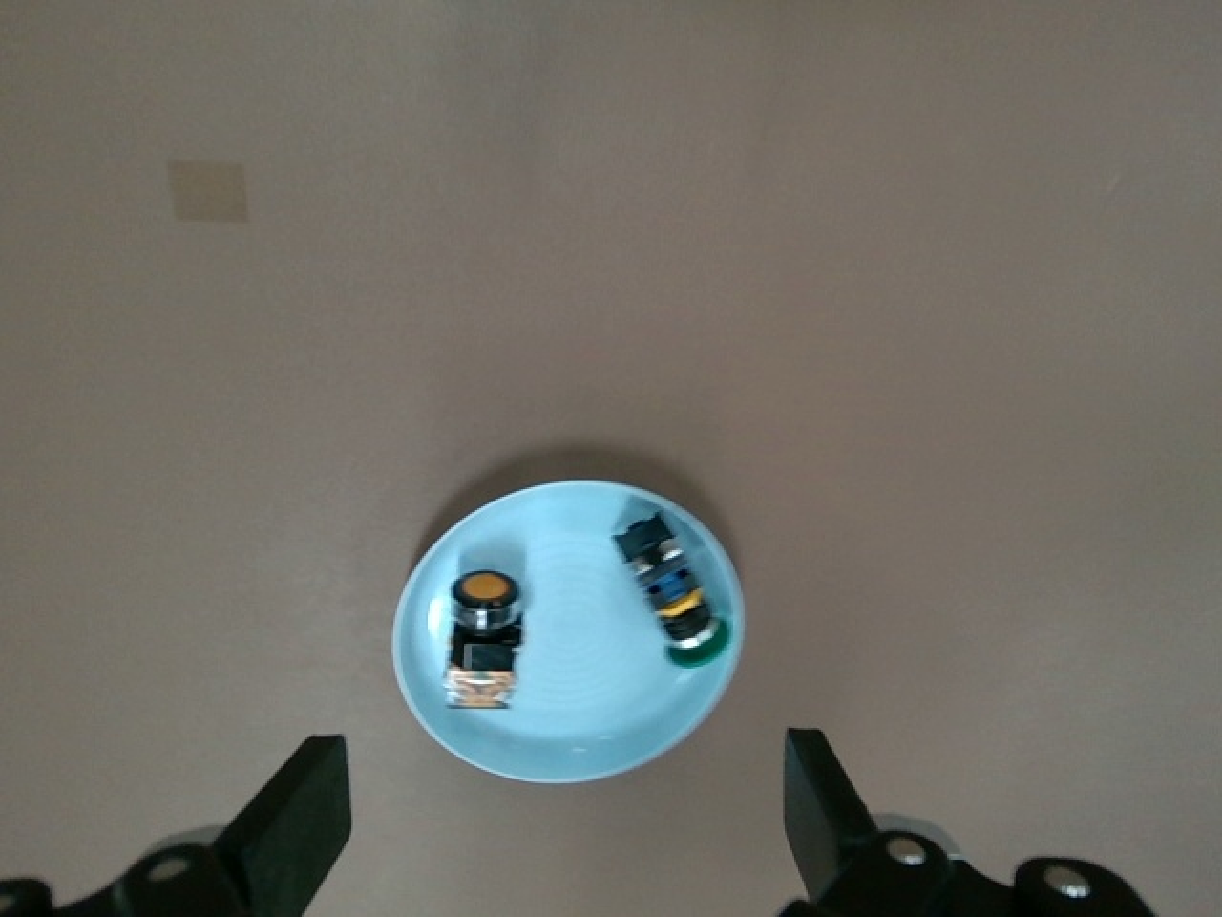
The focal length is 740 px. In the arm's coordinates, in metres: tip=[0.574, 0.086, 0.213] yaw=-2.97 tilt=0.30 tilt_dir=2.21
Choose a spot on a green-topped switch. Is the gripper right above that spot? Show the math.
Green-topped switch: pixel (669, 591)
Spot straight below the gripper: (532, 438)
Offset right in the image: about 0.062 m
Offset up in the image: about -0.073 m
Image right, in the arm's axes = (cos(yaw), sin(yaw)) = (cos(-2.97), sin(-2.97)) = (-0.985, -0.171)
Image up, in the arm's axes = (-sin(yaw), cos(yaw)) = (0.171, -0.985)
Move = offset right * image right + offset up * image up = 0.062 * (-0.985, -0.171) + (-0.073) * (0.171, -0.985) = (-0.074, 0.061) m
Target = tip + move = (0.574, 0.086) + (-0.074, 0.061) = (0.500, 0.147) m
Length of the move = sqrt((-0.074)^2 + 0.061^2) = 0.096 m
Lined up (within 0.02 m)? 0.096 >= 0.02, so no
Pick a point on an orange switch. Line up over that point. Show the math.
Orange switch: pixel (484, 637)
Spot straight below the gripper: (532, 438)
Offset right in the image: about -0.031 m
Offset up in the image: about -0.093 m
Image right, in the arm's axes = (cos(yaw), sin(yaw)) = (cos(-2.97), sin(-2.97)) = (-0.985, -0.171)
Image up, in the arm's axes = (-sin(yaw), cos(yaw)) = (0.171, -0.985)
Move = offset right * image right + offset up * image up = -0.031 * (-0.985, -0.171) + (-0.093) * (0.171, -0.985) = (0.015, 0.097) m
Target = tip + move = (0.574, 0.086) + (0.015, 0.097) = (0.589, 0.183) m
Length of the move = sqrt(0.015^2 + 0.097^2) = 0.098 m
Lined up to begin with (within 0.02 m)? 0.098 >= 0.02, so no
